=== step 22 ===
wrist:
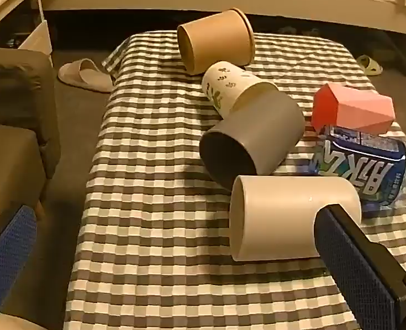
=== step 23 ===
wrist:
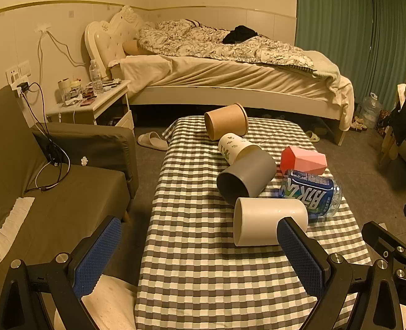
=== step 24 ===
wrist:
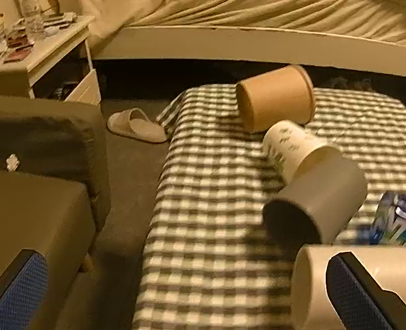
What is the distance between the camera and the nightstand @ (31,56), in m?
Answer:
0.869 m
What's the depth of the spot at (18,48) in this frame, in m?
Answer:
0.900 m
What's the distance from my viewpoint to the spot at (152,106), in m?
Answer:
1.496 m
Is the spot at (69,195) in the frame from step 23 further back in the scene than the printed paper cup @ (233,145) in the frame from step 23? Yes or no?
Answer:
yes
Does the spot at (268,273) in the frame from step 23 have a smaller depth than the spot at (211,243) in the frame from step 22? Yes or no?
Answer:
yes
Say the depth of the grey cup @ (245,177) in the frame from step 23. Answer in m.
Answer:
0.290 m
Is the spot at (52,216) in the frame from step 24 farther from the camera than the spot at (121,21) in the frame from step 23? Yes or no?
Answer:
no
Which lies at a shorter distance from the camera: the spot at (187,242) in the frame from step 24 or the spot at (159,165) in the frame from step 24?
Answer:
the spot at (187,242) in the frame from step 24
